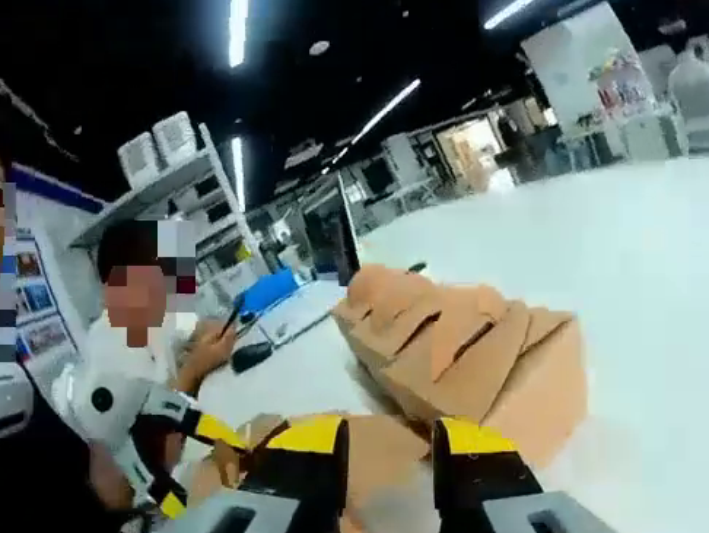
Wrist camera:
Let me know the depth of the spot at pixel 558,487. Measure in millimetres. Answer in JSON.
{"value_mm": 118}
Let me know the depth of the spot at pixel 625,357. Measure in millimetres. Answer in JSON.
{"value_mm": 169}
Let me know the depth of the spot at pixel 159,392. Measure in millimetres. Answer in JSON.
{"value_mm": 223}
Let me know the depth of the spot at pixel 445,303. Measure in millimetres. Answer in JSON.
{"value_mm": 235}
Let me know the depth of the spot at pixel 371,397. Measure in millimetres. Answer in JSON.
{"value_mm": 311}
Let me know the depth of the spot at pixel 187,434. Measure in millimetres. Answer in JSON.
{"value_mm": 196}
